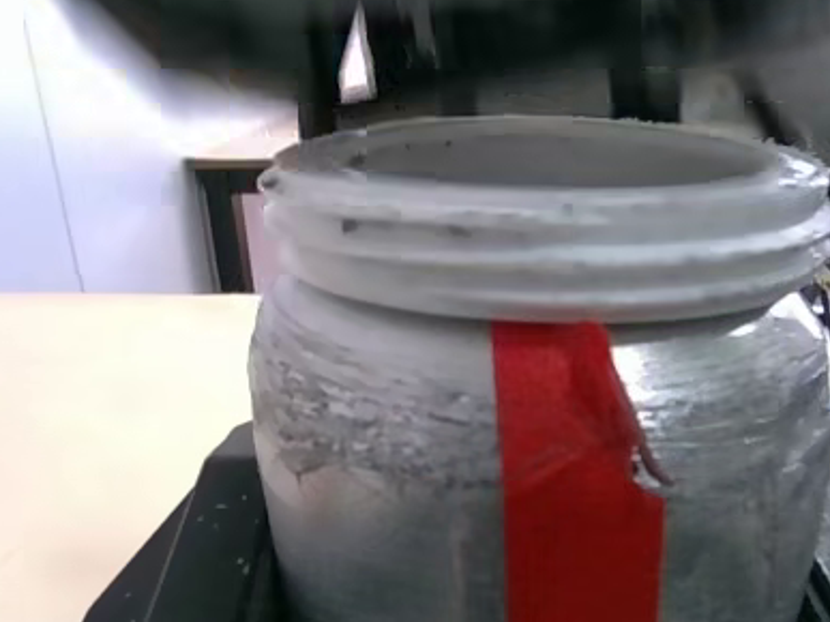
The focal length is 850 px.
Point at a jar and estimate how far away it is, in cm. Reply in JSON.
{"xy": [432, 237], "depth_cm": 5.5}
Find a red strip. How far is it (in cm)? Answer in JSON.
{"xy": [586, 528], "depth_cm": 5.6}
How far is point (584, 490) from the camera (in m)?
0.055
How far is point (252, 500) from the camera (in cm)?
7.1
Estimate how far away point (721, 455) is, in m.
0.057
